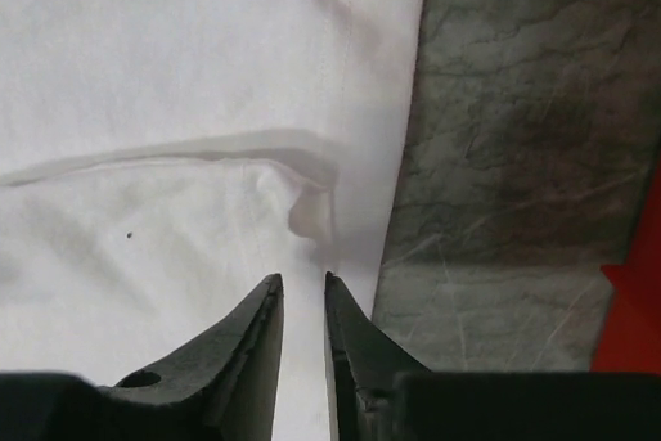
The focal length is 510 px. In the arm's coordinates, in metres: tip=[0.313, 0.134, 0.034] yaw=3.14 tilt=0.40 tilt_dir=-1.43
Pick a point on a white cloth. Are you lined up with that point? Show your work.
White cloth: at (71, 46)
Going straight down, the gripper lands at: (308, 250)
Offset right in the picture ~ -0.065 m
Offset up in the picture ~ 0.065 m
Picture right, in the arm's axes = (cos(yaw), sin(yaw)) = (cos(3.14), sin(3.14)) = (-1.000, 0.002)
Picture up, in the arm's axes = (-sin(yaw), cos(yaw)) = (-0.002, -1.000)
Move = offset right * picture right + offset up * picture up = -0.065 * (-1.000, 0.002) + 0.065 * (-0.002, -1.000) = (0.065, -0.065) m
Goal = tip + move = (0.313, 0.134) + (0.065, -0.065) = (0.378, 0.069) m
Length of the move = sqrt(0.065**2 + (-0.065)**2) = 0.092 m
Lined up (within 0.02 m)? 0.092 >= 0.02, so no
